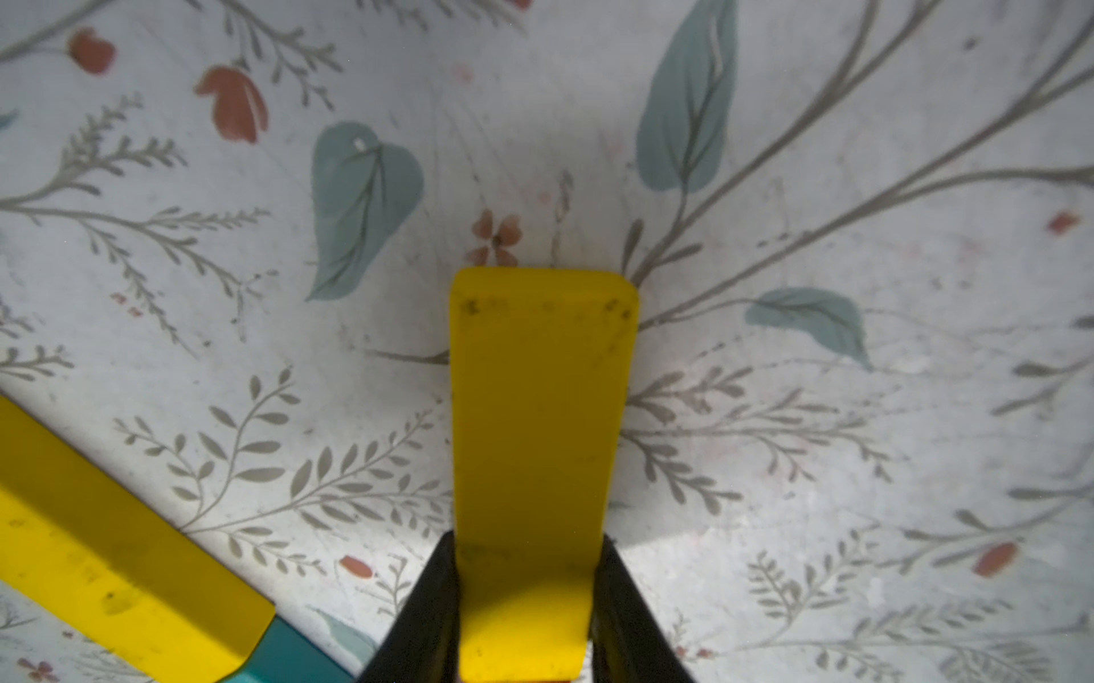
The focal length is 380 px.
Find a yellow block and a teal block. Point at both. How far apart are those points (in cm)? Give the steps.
Yellow block: pixel (518, 496), depth ~ 7.5 cm
Teal block: pixel (286, 660), depth ~ 11.0 cm
Offset in the image plane ~ 8.9 cm
Depth offset = 11.0 - 7.5 = 3.5 cm
Straight-line distance = sqrt(offset in the image plane**2 + depth offset**2) = sqrt(8.9**2 + 3.5**2) = 9.6 cm
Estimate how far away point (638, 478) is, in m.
0.087
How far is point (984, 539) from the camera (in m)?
0.087
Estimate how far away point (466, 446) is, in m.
0.071
